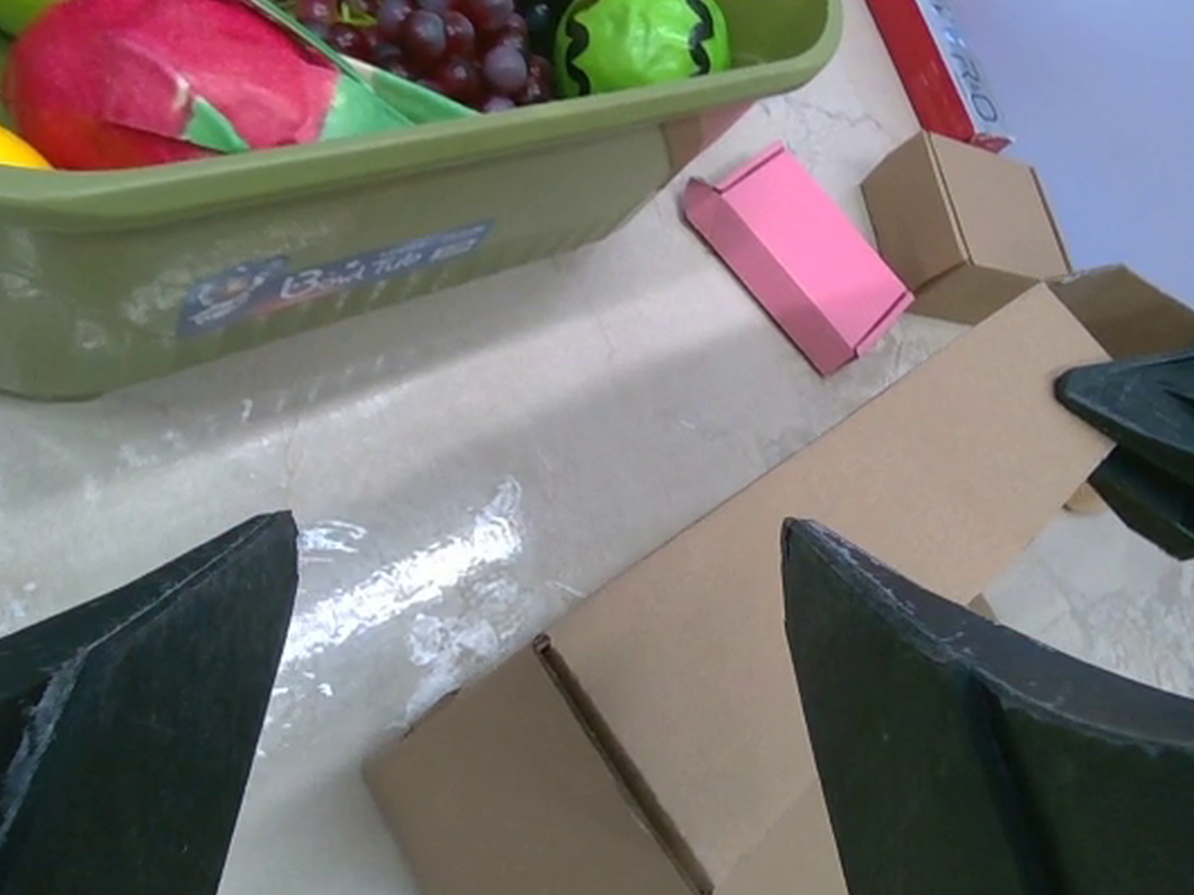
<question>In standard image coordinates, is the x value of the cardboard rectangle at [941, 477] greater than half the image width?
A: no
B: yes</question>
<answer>B</answer>
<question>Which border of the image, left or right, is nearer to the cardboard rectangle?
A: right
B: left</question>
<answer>A</answer>
